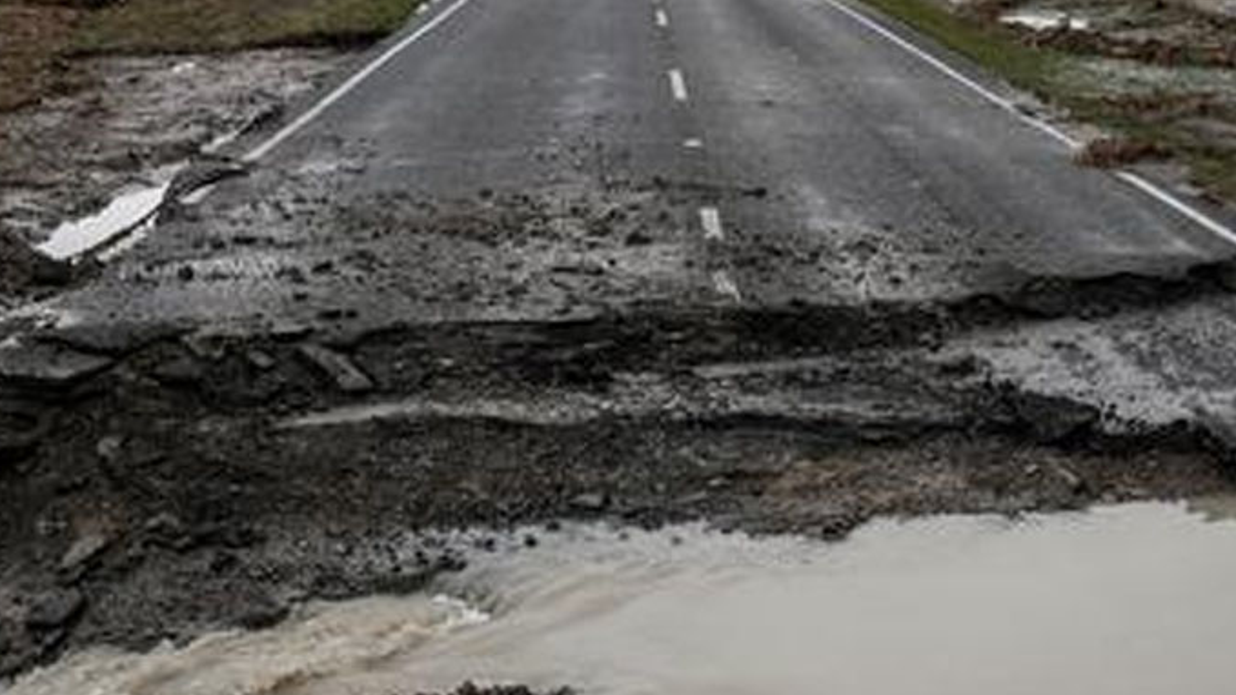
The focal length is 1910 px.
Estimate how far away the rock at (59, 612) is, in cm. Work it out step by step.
Edges: (24, 621), (86, 599)
True size: about 31.2 cm
Size in pixels = sqrt((86 - 24)^2 + (621 - 599)^2) = 66 px
Distance = focal length * true size / size in pixels = 1910 * 31.2 / 66 = 902.9 cm
